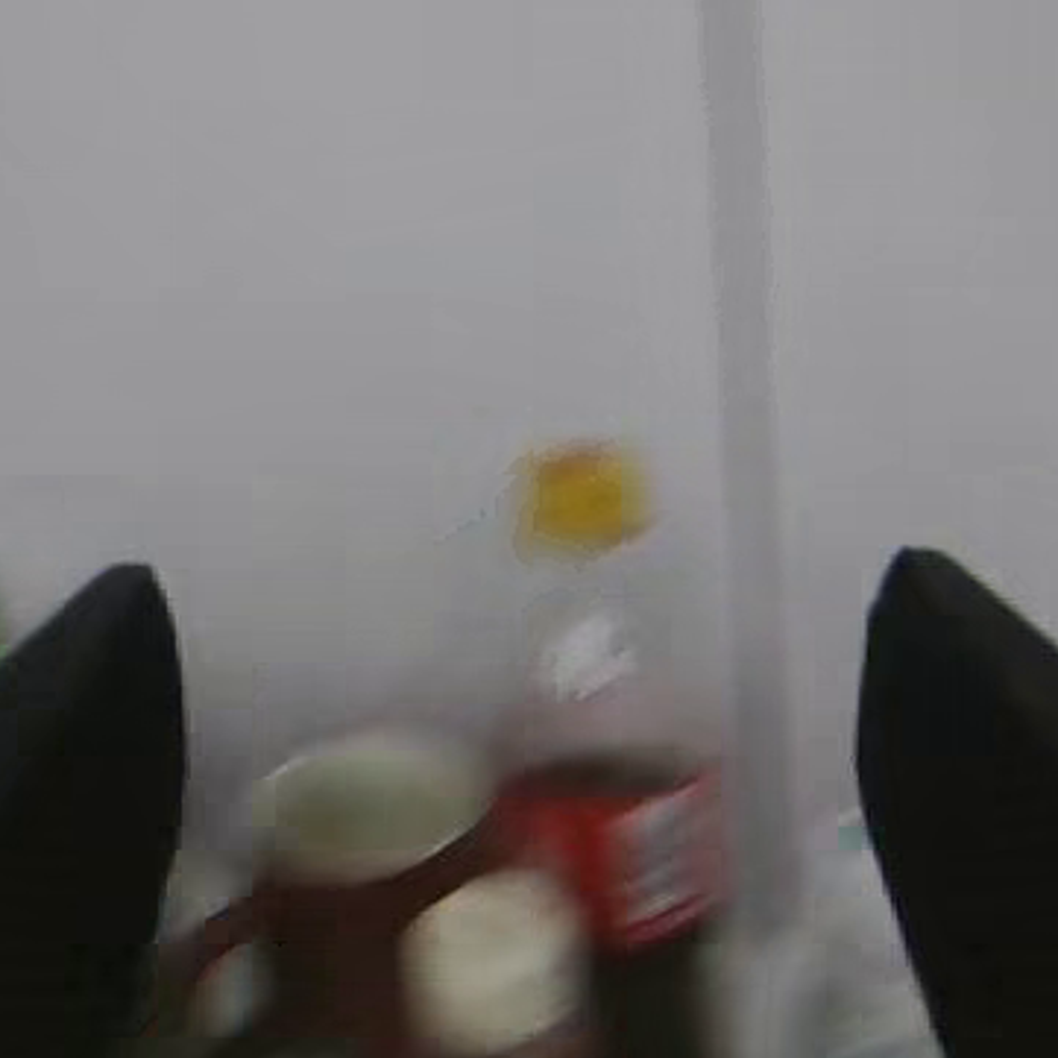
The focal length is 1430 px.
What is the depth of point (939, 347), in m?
0.465
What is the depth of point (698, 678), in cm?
51.7
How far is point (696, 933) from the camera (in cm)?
45.7
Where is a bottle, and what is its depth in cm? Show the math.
Position in the image: (608, 792)
Endpoints: (501, 794), (715, 783)
Apparent size = √((715 - 501)² + (794 - 783)²) = 214 px
Actual size ≈ 6.8 cm
Depth = focal length × actual size / apparent size = 1430 × 6.8 / 214 = 45.4 cm
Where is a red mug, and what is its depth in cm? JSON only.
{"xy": [373, 825], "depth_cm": 44.1}
